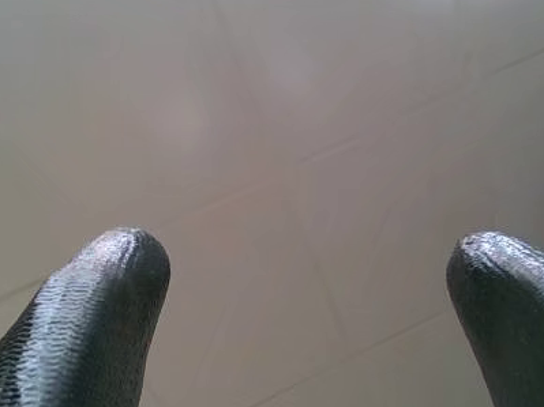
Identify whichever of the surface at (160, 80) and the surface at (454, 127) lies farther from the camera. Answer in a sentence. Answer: The farther one is the surface at (454, 127).
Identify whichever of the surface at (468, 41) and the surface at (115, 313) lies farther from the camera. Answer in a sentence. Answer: The farther one is the surface at (468, 41).
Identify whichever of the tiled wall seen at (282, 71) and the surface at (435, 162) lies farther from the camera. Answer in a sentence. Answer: The farther one is the surface at (435, 162).
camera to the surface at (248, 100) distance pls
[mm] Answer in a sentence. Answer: Its depth is about 445 millimeters.
